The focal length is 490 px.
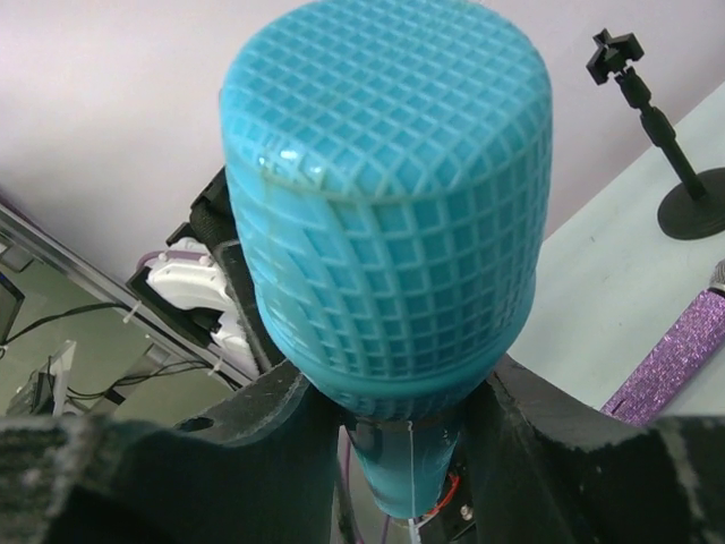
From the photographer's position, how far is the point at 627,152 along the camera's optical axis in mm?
785

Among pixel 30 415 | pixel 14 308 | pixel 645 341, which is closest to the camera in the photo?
pixel 645 341

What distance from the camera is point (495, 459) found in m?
0.084

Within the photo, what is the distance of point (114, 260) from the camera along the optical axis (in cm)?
76.0

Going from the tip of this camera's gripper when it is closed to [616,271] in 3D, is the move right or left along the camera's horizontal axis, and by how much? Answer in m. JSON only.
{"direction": "right", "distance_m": 0.315}

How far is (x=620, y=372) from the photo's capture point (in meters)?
0.497

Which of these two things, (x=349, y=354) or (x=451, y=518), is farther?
(x=451, y=518)

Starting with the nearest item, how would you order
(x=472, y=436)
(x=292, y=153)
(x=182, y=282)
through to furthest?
(x=292, y=153) → (x=472, y=436) → (x=182, y=282)

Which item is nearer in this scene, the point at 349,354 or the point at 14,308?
the point at 349,354

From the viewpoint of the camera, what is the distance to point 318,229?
58mm

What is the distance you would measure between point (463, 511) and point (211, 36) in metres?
0.660

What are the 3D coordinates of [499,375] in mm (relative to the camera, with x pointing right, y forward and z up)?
(28, 96, -21)

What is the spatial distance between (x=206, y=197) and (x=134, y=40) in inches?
19.23

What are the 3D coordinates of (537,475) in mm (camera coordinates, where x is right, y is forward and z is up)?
(21, 58, -25)

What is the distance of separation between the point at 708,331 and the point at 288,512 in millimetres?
476

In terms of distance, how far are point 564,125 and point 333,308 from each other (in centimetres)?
80.6

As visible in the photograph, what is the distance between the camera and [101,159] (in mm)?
702

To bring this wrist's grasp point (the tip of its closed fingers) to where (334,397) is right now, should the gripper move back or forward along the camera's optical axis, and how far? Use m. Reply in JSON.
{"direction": "back", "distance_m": 0.057}

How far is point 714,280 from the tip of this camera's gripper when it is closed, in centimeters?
43.4

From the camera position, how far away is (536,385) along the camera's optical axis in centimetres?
9.0

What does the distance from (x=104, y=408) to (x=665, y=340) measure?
0.844 metres

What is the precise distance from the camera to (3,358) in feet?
2.688

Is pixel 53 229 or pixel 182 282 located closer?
pixel 182 282

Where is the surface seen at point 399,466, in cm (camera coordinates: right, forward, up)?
(0.9, 11.9, -4.8)

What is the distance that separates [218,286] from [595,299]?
1.485 feet

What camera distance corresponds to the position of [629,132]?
773 millimetres

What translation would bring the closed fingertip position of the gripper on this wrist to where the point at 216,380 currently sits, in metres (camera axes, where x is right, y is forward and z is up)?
(-0.258, 0.703, -0.167)
